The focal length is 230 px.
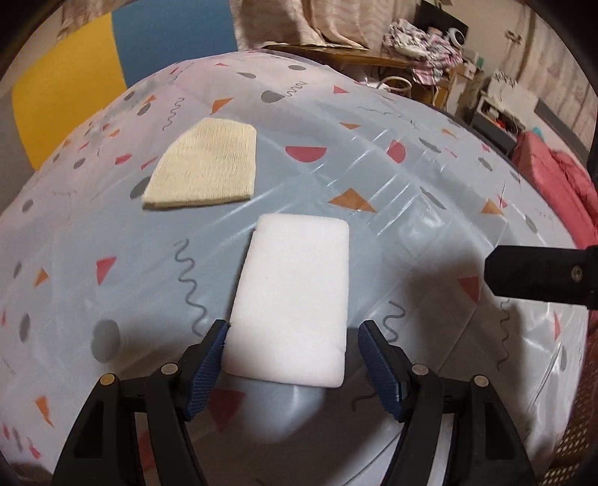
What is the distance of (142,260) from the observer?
5.53 inches

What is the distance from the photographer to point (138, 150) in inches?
9.05

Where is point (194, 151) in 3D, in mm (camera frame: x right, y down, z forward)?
(-87, -96, 173)

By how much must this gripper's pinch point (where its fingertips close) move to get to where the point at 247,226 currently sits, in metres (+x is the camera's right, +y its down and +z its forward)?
(-0.032, -0.059, 0.027)

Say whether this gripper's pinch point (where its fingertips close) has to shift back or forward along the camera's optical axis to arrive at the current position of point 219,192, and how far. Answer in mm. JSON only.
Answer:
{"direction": "forward", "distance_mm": 33}

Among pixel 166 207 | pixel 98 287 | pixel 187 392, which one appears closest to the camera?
pixel 187 392

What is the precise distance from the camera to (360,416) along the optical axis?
99 millimetres

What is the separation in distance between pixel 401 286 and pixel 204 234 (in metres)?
0.138

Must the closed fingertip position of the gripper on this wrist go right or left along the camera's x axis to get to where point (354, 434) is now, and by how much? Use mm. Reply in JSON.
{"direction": "right", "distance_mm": 33}

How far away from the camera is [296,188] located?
177 mm

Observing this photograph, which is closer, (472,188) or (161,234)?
(161,234)

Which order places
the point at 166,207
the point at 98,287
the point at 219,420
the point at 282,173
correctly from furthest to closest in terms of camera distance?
the point at 282,173
the point at 166,207
the point at 98,287
the point at 219,420

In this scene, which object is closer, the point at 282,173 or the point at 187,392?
the point at 187,392

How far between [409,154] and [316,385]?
23.1 centimetres

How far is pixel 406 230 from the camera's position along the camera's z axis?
0.159 m

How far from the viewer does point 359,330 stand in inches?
4.43

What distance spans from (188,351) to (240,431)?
5.3cm

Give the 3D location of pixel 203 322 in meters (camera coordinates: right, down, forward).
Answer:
(-0.052, 0.036, 0.122)

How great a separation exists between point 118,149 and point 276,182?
11.02 inches

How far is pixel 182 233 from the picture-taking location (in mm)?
153

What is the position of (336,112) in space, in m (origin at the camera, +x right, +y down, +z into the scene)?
(0.052, -0.179, 0.232)

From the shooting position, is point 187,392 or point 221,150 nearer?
point 187,392

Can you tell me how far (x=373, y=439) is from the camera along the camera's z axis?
3.58 inches

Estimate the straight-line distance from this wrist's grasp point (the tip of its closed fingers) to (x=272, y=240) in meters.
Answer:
0.048

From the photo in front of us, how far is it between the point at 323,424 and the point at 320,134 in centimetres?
23.6

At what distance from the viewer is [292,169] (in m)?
0.188

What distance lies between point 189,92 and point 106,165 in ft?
0.538
